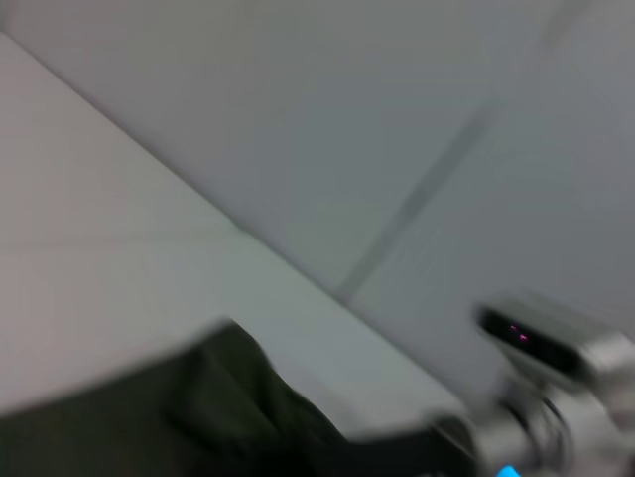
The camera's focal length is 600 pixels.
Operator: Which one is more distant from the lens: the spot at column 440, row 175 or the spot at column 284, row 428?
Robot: The spot at column 440, row 175.
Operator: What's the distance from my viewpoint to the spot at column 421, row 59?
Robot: 30.4 in.
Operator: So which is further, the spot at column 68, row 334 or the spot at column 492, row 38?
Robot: The spot at column 492, row 38.
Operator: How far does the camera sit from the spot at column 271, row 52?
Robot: 33.1 in.
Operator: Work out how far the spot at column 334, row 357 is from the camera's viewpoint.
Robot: 26.2 in.
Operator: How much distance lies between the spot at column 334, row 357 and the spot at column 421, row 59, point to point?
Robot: 15.4 in.
